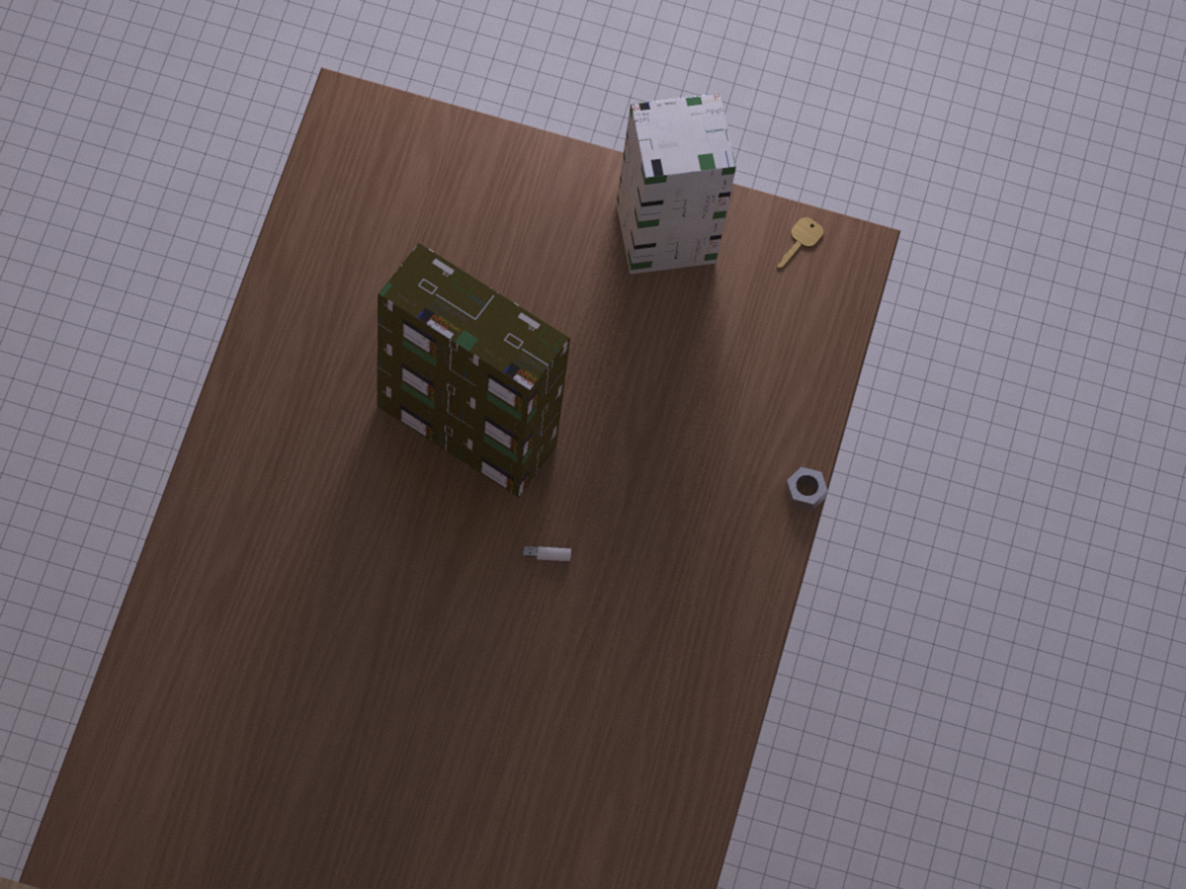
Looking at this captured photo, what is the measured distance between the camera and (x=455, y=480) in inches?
116.30

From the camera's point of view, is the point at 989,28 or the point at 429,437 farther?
the point at 989,28

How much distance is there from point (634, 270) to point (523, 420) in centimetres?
29.1

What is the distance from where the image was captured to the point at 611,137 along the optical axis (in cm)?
389.2

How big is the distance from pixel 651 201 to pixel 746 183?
97.1cm

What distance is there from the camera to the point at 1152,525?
3735 mm

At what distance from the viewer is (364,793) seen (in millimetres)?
2832

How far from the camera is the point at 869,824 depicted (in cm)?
357.3

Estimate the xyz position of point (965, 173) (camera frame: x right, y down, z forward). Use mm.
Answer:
(434, -316, 3902)

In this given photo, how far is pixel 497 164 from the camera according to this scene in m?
3.085

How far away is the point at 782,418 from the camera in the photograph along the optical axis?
2.999 meters

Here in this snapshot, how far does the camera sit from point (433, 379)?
285.0 cm

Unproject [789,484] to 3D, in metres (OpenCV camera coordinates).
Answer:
(0.173, 0.035, 2.954)

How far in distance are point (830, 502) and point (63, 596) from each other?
849mm

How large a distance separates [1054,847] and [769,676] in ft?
2.598

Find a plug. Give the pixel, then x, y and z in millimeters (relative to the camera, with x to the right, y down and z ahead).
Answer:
[548,553], at (-39, 95, 2920)

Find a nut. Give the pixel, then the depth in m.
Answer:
(806, 478), 2.966 m

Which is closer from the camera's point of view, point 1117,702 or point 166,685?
point 166,685

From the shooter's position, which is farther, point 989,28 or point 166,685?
point 989,28
